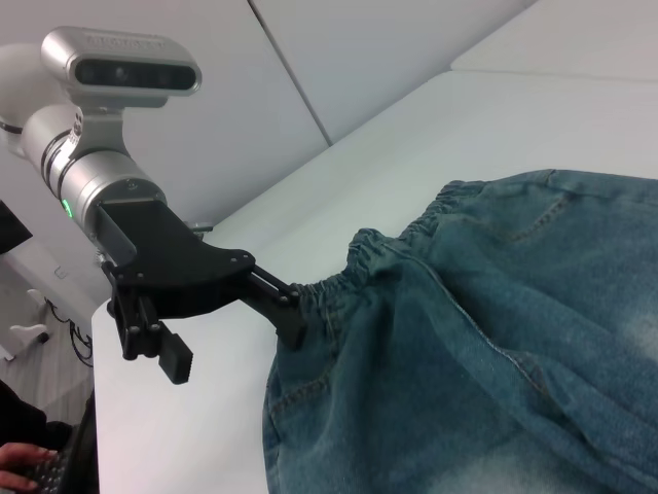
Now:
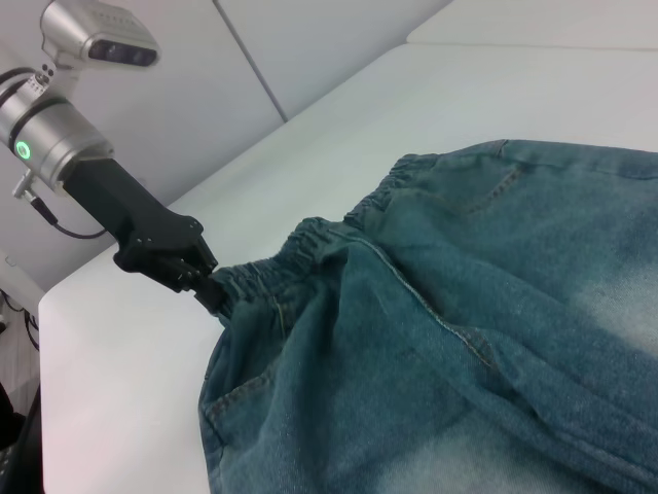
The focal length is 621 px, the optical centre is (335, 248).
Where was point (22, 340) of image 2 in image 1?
[64, 350]
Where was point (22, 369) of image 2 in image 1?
[63, 379]
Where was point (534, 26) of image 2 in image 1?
[578, 56]
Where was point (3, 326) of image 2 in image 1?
[46, 336]
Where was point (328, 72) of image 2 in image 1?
[373, 97]
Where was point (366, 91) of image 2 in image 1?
[410, 116]
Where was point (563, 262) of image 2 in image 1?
[611, 292]
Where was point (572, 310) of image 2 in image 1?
[620, 339]
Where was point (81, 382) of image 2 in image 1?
[137, 391]
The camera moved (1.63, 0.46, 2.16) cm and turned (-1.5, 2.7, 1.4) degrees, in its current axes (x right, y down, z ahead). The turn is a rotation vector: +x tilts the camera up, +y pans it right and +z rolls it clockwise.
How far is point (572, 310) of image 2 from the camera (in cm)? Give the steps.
In image 1: (620, 339)
Lens distortion: small
Corrected for the turn = (620, 339) rotated by (1.5, -2.7, -1.4) degrees = (586, 314)
Shift in x = 586 − 572 = 14 px
Pixels from centre = 586 − 335 = 251 px
Depth = (focal length × move right − pixels from centre × move ahead) ÷ shift = (621 × 1.63 − 251 × 2.16) ÷ 14 = (1012.23 − 542.16) ÷ 14 = 470.07 ÷ 14 = 33.6 cm
